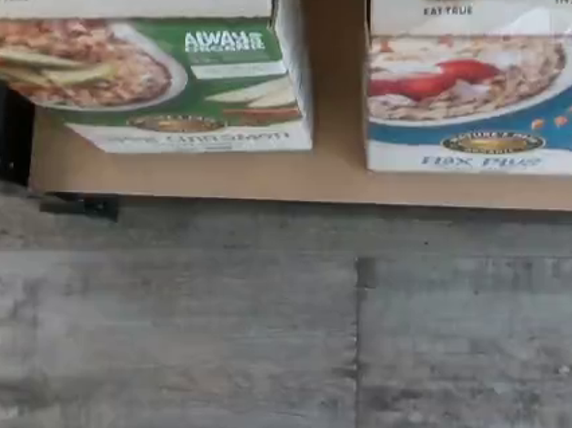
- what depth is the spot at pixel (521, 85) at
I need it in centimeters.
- Looks like 32.2 centimeters.
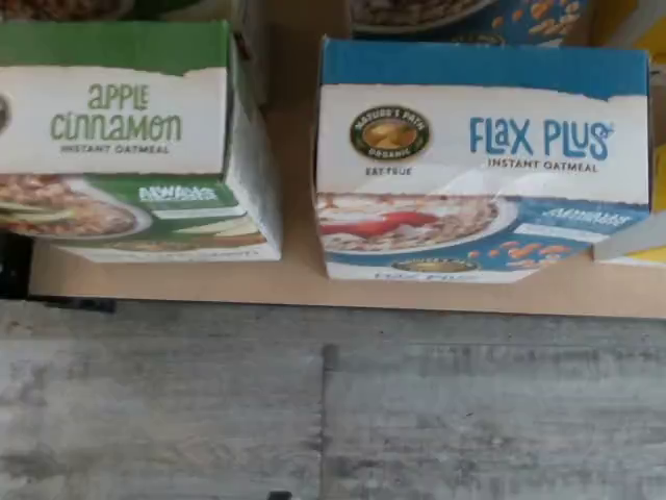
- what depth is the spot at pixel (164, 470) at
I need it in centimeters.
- Looks like 49.7 centimeters.
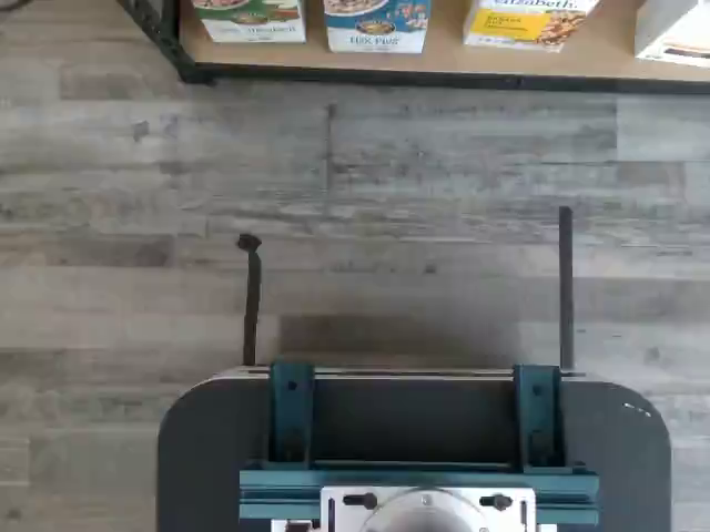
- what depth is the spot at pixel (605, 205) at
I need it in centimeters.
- Looks like 98.0 centimeters.
